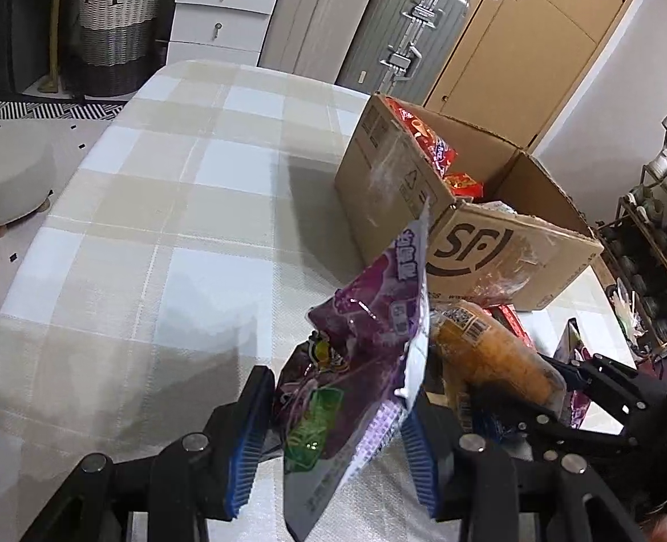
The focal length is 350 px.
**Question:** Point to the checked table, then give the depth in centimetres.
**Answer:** (145, 247), 22.3 cm

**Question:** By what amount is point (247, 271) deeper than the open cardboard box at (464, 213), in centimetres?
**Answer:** 5.3

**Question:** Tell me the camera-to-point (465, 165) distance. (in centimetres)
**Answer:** 35.0

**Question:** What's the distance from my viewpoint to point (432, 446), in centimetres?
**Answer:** 7.4

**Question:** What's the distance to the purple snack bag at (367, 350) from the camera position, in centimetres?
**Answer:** 9.9

